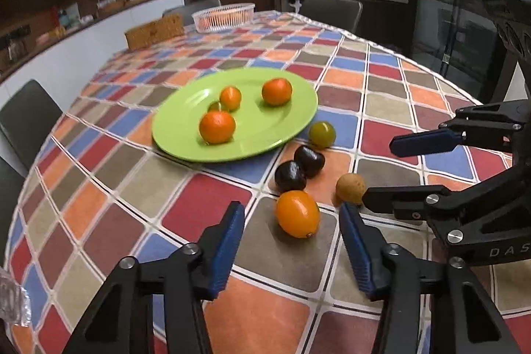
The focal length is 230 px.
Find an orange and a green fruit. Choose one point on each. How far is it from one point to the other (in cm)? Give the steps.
Orange: at (297, 210), depth: about 15.5 cm
Green fruit: at (321, 133), depth: about 23.0 cm
Offset in the image plane: about 6.5 cm
Depth offset = 23.0 - 15.5 = 7.5 cm
Straight-line distance = sqrt(offset in the image plane^2 + depth offset^2) = sqrt(6.5^2 + 7.5^2) = 9.9 cm
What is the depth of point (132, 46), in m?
0.683
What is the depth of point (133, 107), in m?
0.332
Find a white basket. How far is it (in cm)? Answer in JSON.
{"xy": [223, 17], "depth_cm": 72.7}
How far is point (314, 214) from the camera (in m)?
0.157
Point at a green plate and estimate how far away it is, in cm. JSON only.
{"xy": [264, 127], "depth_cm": 26.4}
